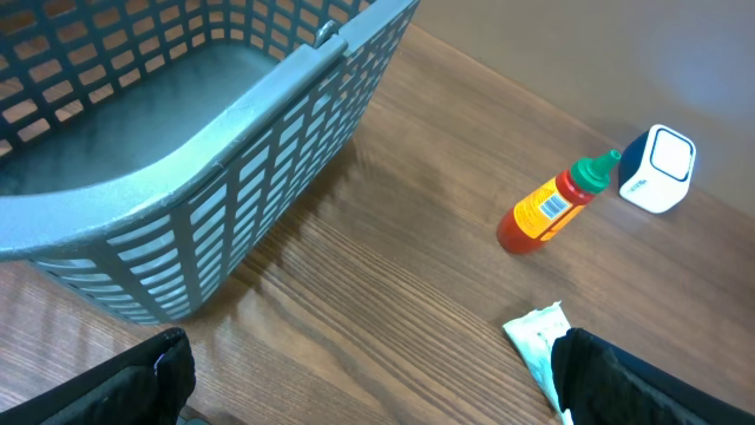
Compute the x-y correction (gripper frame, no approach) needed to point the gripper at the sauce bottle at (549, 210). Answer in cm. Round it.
20 right, 12 down
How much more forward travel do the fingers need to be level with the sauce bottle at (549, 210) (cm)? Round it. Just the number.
33
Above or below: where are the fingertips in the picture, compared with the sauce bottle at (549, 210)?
below
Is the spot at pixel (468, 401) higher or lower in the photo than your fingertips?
lower
